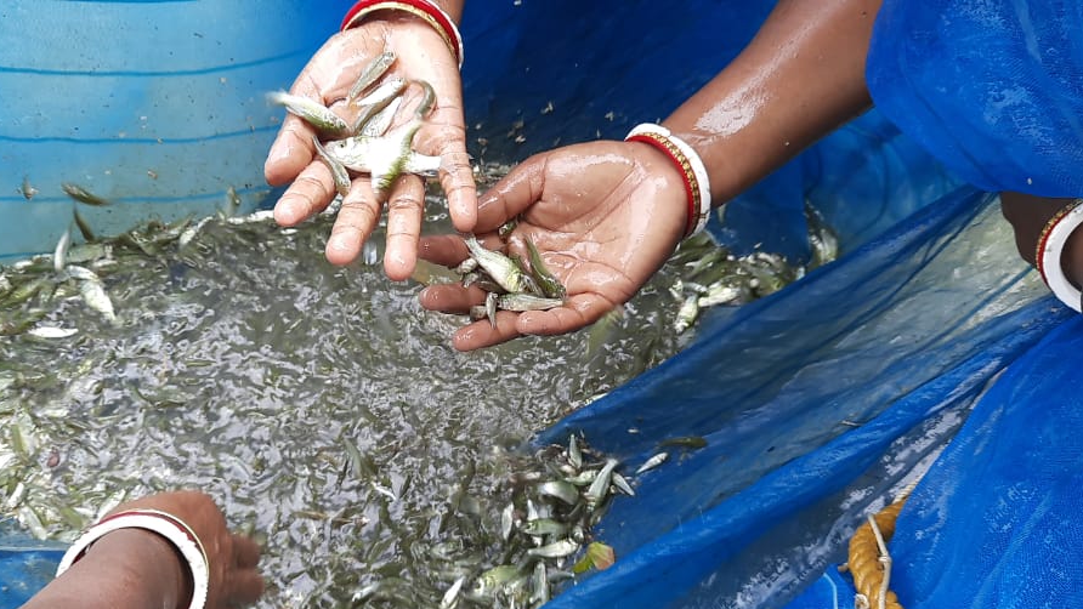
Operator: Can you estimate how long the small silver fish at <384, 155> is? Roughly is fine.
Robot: 55 millimeters
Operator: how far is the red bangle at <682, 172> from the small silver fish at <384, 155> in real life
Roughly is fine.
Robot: 169 millimeters
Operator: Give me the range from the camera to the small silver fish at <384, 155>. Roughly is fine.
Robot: 525 millimeters
